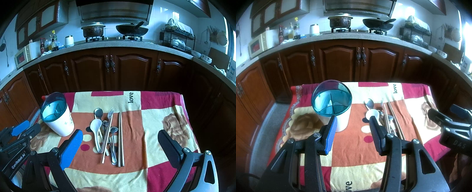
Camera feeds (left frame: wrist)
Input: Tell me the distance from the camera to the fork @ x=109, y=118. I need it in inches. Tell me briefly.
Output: Roughly 14.7 inches.
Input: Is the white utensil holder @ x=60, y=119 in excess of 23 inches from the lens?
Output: no
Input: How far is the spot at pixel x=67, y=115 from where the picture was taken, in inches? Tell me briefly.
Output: Around 11.1 inches.
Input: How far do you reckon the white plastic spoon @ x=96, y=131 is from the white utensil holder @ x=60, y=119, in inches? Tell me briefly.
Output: ~5.7 inches
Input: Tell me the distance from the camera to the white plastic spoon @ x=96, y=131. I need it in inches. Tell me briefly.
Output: 13.1 inches from the camera.
